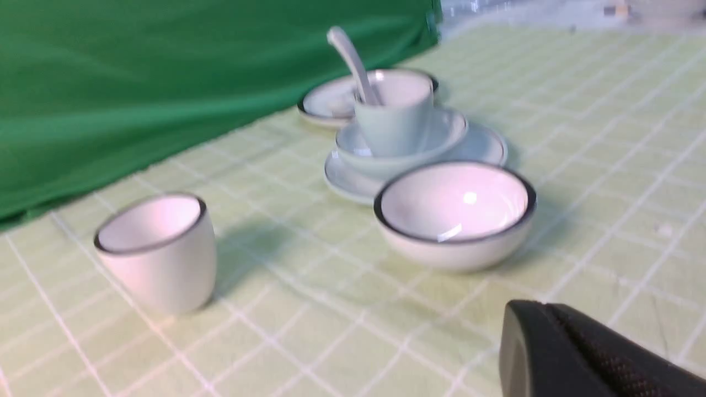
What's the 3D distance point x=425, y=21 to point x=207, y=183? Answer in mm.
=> 513 millimeters
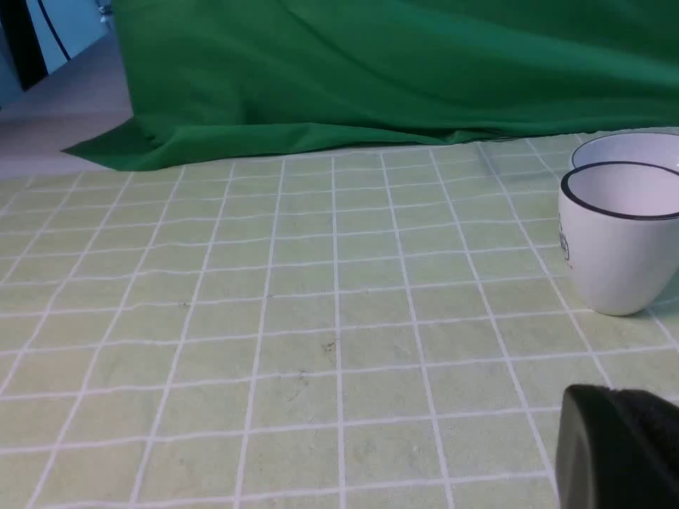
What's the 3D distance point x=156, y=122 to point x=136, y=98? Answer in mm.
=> 28 millimeters
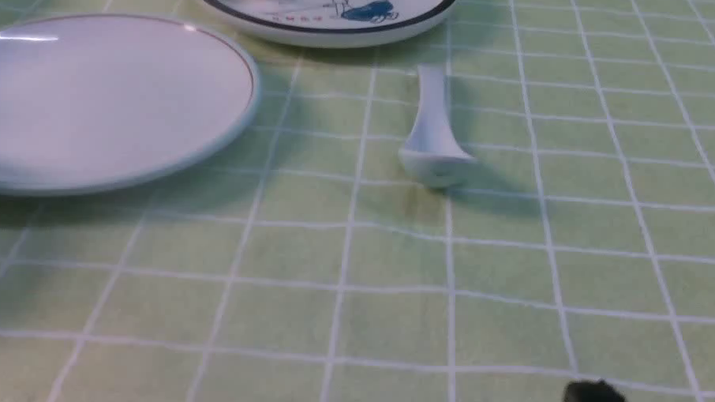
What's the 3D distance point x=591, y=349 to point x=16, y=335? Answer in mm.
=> 230 millimeters
